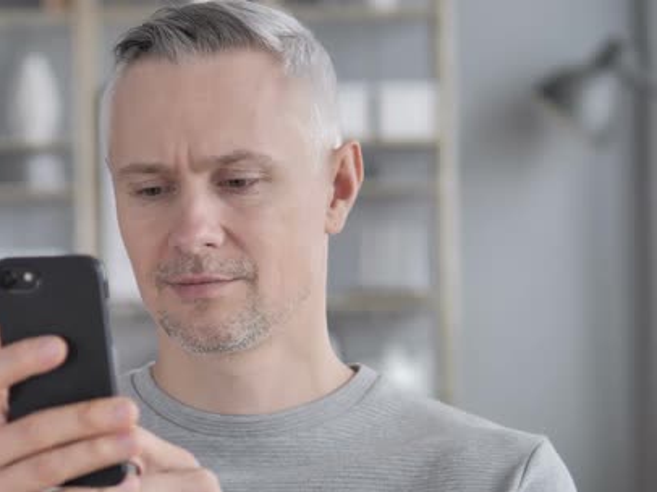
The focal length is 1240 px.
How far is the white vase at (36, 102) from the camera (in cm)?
453.9
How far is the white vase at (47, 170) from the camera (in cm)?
456.6
